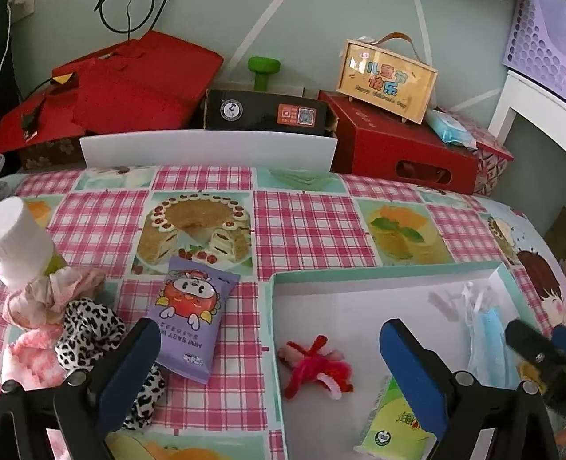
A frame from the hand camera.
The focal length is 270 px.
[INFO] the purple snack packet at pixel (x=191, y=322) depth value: 178mm.
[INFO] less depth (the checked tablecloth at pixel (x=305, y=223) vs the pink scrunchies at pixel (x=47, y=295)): The pink scrunchies.
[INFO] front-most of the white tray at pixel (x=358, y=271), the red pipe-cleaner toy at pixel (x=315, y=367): The red pipe-cleaner toy.
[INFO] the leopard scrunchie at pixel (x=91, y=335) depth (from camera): 136mm.
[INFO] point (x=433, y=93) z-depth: 619mm.
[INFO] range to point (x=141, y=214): 265mm.
